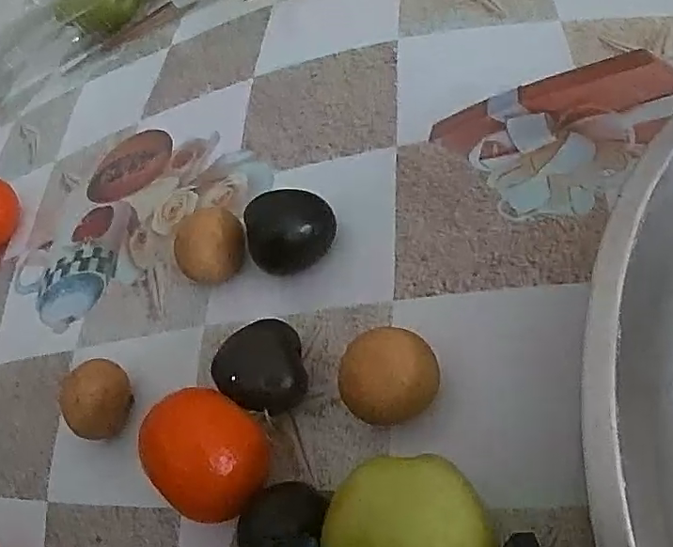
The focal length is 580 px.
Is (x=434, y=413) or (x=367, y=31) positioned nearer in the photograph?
(x=434, y=413)

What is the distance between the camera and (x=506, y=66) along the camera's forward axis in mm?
205

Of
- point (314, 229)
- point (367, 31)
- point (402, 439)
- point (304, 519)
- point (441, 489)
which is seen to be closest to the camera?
point (441, 489)

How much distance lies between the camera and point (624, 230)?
121 millimetres

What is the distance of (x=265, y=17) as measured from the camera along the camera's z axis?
285 millimetres

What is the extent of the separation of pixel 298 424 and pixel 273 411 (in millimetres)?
11

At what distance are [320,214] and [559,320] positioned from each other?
7.9 cm

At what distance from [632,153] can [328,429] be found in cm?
13.0

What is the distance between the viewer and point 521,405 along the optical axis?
0.466ft

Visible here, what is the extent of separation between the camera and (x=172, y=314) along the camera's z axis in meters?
0.206

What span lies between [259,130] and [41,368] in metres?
0.135

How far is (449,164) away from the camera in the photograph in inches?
7.51

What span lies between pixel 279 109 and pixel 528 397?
0.522 feet

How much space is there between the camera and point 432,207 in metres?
0.184

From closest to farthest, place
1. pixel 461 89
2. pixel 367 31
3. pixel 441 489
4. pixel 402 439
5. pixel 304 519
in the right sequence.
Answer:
1. pixel 441 489
2. pixel 304 519
3. pixel 402 439
4. pixel 461 89
5. pixel 367 31

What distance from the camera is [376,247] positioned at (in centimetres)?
18.5

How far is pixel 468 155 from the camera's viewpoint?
0.621ft

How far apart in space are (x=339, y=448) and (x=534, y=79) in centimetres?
14.8

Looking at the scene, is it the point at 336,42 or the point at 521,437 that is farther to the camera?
the point at 336,42

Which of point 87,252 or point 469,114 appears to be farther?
point 87,252

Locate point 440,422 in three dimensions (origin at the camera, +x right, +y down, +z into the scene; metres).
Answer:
(0.028, 0.039, 0.148)

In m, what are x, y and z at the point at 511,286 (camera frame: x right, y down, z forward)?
(0.050, 0.003, 0.161)

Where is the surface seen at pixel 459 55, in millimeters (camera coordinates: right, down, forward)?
(46, -89, 217)
